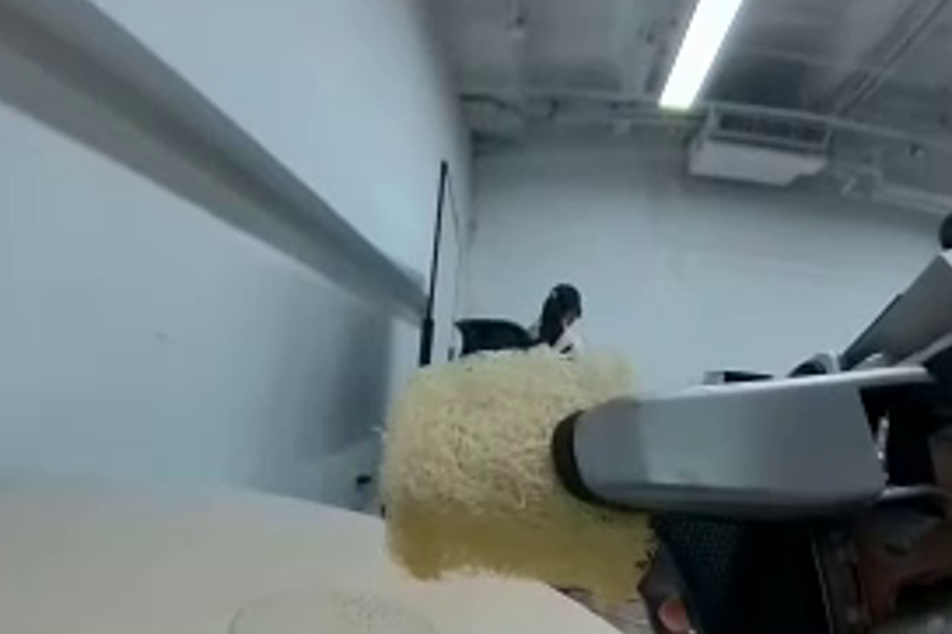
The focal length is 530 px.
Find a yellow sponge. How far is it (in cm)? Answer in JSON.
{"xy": [470, 485], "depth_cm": 14.3}
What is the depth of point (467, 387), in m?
0.157
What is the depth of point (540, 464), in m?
0.138
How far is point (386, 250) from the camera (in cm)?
225.5
